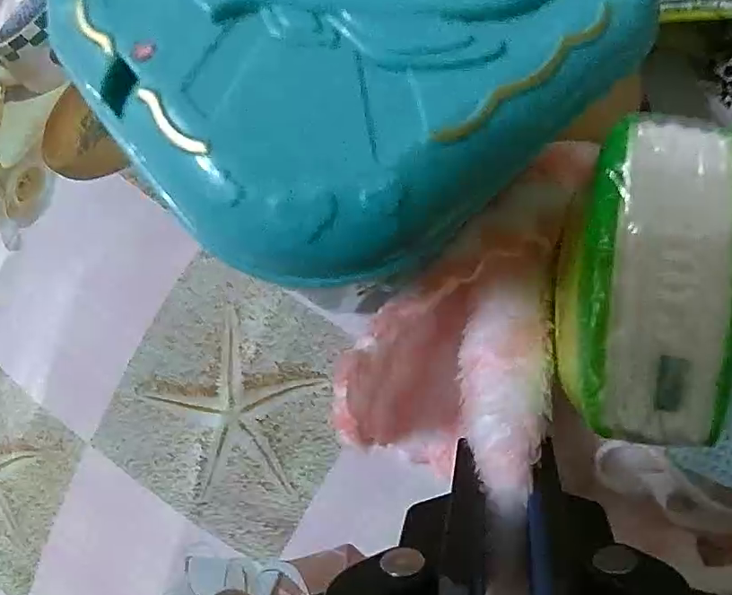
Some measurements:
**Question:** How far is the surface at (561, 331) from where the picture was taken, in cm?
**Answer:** about 10.6 cm

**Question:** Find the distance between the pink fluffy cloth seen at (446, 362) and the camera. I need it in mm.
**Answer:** about 116 mm

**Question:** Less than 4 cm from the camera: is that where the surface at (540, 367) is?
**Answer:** no

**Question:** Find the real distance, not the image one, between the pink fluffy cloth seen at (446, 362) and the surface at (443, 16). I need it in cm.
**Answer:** about 7.4 cm

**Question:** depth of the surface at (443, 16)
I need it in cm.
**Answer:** about 5.9 cm

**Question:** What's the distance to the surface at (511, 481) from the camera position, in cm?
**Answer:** about 9.8 cm

